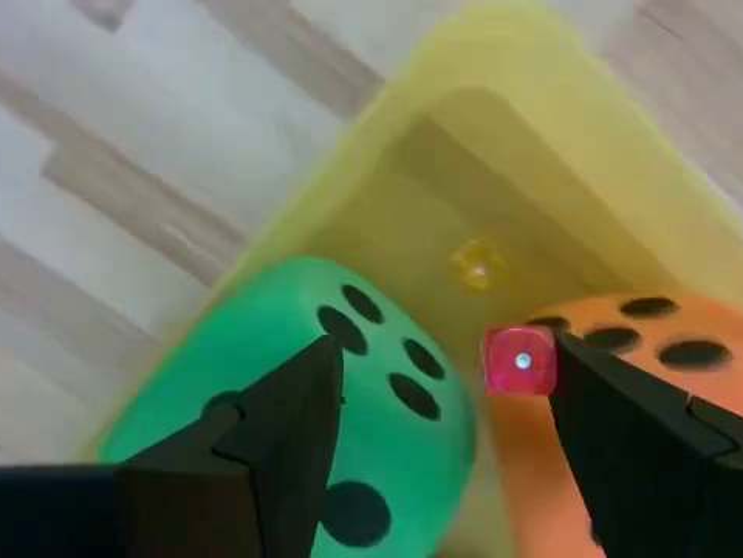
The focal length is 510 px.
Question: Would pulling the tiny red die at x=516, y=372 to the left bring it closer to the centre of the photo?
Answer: yes

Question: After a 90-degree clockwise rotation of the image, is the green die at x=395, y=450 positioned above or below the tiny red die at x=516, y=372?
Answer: above

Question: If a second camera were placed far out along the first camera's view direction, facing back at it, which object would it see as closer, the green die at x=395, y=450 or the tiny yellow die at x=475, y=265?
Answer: the tiny yellow die

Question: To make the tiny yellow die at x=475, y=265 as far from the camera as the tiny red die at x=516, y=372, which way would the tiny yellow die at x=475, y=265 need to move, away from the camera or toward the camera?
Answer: toward the camera

